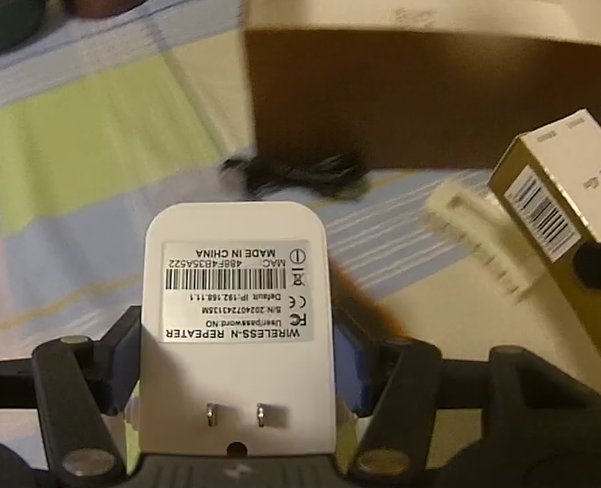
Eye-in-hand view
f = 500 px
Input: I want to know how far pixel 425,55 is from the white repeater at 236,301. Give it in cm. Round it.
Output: 19
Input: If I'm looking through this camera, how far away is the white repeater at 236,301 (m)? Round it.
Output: 0.14
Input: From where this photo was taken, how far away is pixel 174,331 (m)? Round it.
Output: 0.13
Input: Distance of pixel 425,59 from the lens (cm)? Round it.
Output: 26
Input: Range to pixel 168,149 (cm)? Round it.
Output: 36
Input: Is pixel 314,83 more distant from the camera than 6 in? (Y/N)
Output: Y
